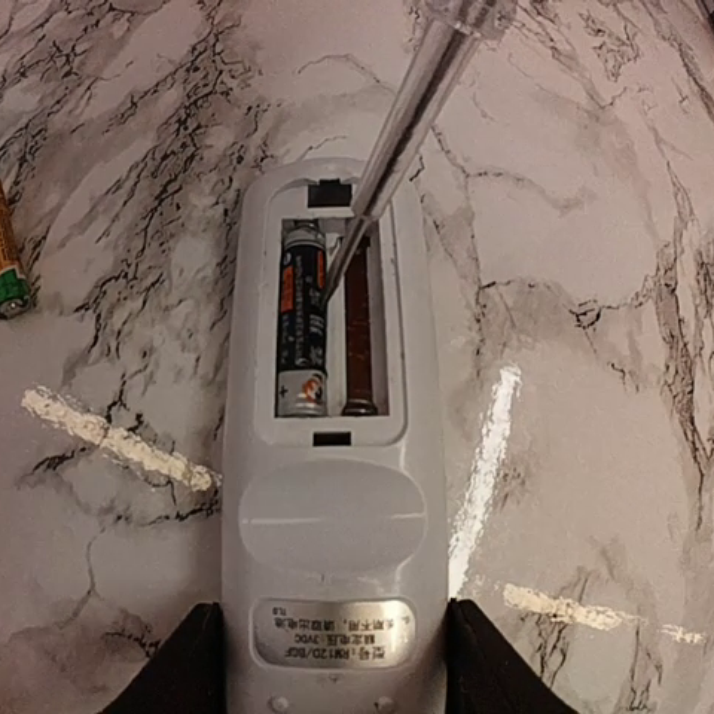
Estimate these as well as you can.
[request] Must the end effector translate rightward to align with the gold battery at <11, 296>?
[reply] No
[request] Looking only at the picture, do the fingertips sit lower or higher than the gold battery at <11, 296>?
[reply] Lower
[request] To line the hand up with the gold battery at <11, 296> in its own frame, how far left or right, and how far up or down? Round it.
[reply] 0.08 m to the left, then 0.06 m up
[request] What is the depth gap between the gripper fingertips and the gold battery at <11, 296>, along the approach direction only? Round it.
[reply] 0.04 m
